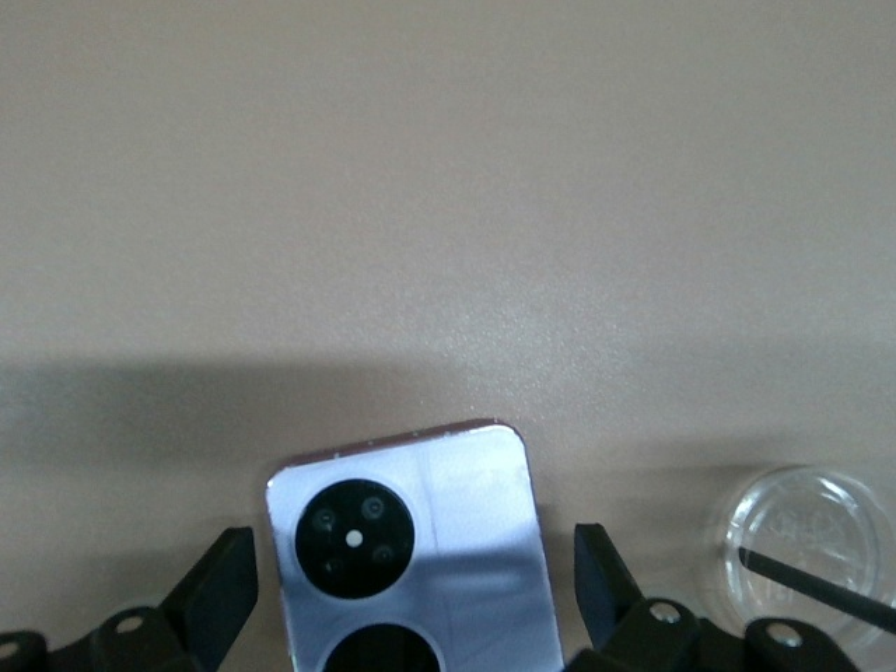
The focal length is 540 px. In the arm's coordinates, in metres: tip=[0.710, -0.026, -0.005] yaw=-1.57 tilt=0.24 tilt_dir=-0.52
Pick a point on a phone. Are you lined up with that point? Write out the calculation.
Phone: at (406, 553)
Where the gripper would land: (415, 535)
Error right in the picture ≈ -0.003 m
Error up in the picture ≈ -0.002 m
Picture right, in the arm's axes = (cos(yaw), sin(yaw)) = (cos(-1.57), sin(-1.57)) = (0.001, -1.000)
Picture up, in the arm's axes = (-sin(yaw), cos(yaw)) = (1.000, 0.001)
Move = error right · picture right + error up · picture up = -0.003 · (0.001, -1.000) + (-0.002) · (1.000, 0.001) = (-0.002, 0.003) m
Goal = tip + move = (0.710, -0.026) + (-0.002, 0.003) = (0.708, -0.023) m
Length of the move = √((-0.002)² + 0.003²) = 0.004 m
Lined up (within 0.02 m)? 0.004 < 0.02, so yes
